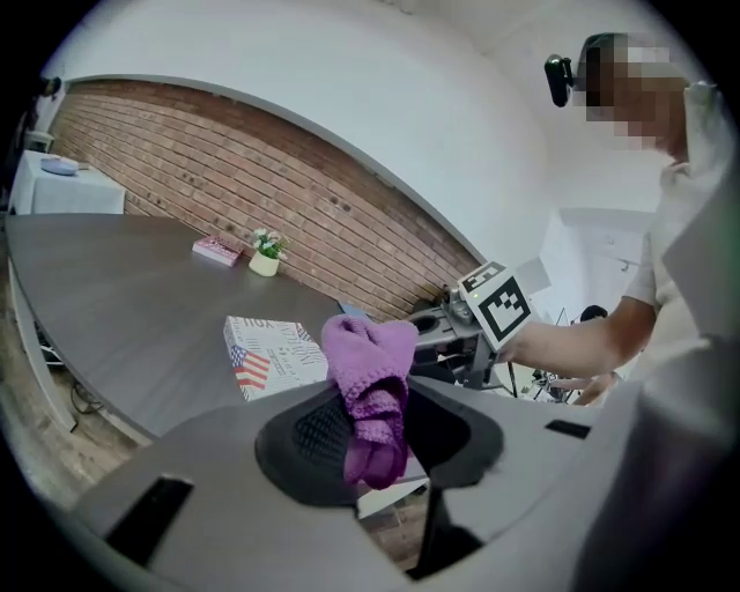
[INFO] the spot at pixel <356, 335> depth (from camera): 11 cm
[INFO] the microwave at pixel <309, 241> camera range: microwave not visible
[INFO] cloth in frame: yes
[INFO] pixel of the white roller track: white roller track not visible
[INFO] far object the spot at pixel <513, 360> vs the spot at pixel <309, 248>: the spot at pixel <309, 248>
